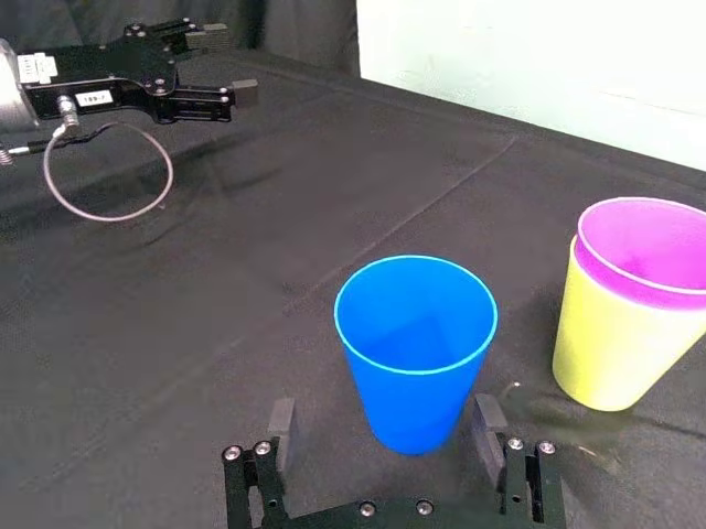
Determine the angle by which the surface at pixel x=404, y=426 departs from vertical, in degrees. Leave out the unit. 7
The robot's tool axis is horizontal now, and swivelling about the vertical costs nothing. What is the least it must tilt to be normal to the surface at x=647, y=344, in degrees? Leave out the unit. 7
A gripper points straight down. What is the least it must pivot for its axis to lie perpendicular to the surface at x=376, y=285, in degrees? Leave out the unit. 84
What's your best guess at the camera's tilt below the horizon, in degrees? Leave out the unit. 41
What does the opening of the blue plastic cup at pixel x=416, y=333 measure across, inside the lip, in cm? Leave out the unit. 6
